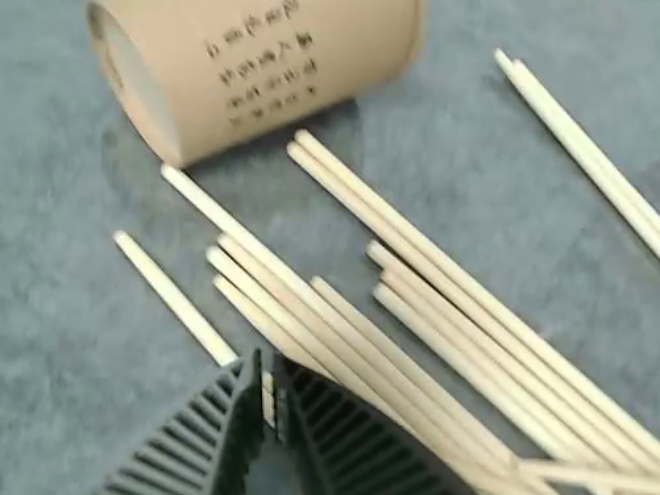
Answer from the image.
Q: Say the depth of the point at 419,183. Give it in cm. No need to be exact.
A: 23 cm
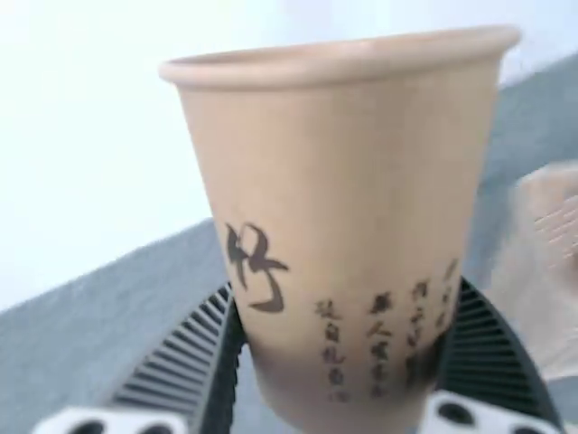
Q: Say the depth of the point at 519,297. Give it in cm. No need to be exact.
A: 24 cm
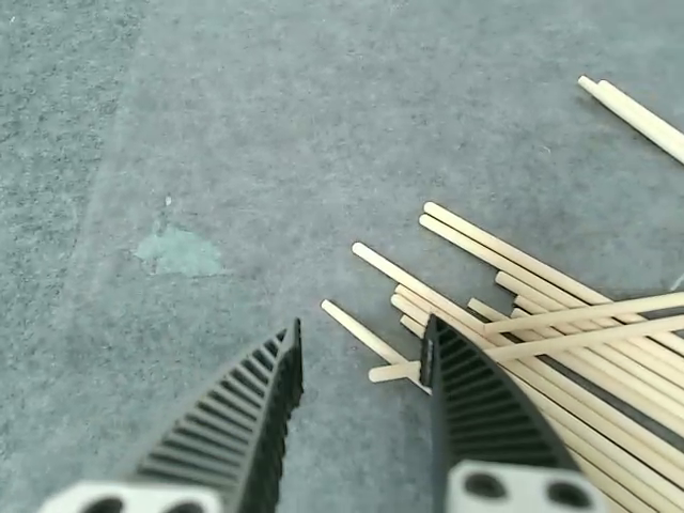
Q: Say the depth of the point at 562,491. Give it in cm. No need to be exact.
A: 7 cm
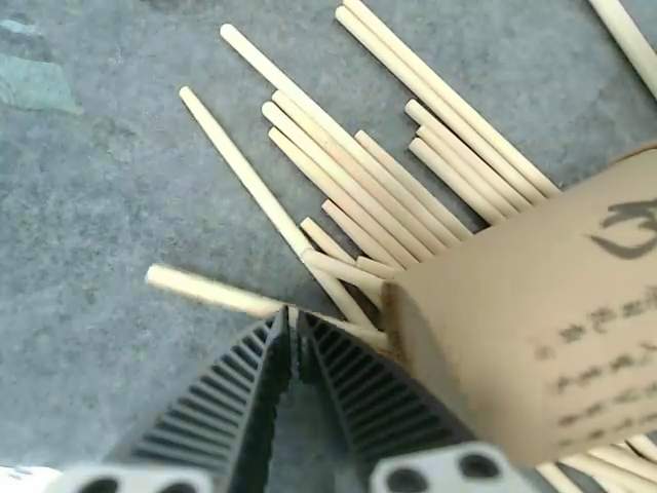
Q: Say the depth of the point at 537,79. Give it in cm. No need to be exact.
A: 20 cm
